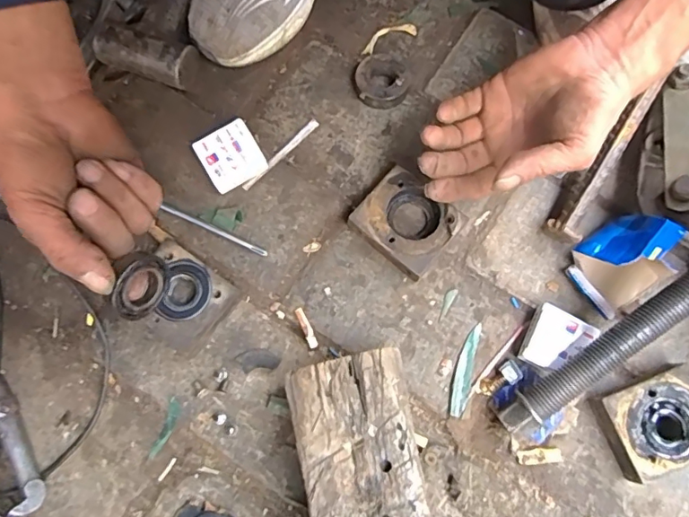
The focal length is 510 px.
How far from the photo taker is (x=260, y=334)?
0.44 metres

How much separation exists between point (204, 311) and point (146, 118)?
203 millimetres

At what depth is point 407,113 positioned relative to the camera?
1.592 ft

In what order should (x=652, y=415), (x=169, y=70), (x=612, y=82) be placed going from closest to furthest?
(x=612, y=82), (x=652, y=415), (x=169, y=70)

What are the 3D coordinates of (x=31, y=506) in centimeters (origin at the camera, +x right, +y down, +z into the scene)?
(-23.8, 18.9, 38.6)

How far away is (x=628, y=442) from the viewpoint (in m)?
0.39

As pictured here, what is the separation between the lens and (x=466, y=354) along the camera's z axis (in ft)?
1.41

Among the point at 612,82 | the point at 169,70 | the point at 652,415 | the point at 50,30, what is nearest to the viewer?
the point at 50,30

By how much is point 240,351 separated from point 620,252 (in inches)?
12.65

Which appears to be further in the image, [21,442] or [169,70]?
[169,70]

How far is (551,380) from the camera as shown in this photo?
39.5 cm

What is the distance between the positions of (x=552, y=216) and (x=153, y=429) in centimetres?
39.2

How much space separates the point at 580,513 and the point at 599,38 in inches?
14.38

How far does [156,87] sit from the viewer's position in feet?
1.62

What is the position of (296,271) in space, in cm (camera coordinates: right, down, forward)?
(-4.3, 1.2, 45.1)

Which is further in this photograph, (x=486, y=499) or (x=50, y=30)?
(x=486, y=499)

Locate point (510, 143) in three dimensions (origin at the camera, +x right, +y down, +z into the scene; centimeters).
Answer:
(13.3, -9.2, 40.6)

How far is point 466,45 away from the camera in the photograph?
0.50 m

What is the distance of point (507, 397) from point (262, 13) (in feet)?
1.31

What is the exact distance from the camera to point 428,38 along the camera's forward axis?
50.5cm

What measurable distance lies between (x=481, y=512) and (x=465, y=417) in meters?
0.07

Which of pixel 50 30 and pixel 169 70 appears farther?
pixel 169 70

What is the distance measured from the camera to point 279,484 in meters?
0.41
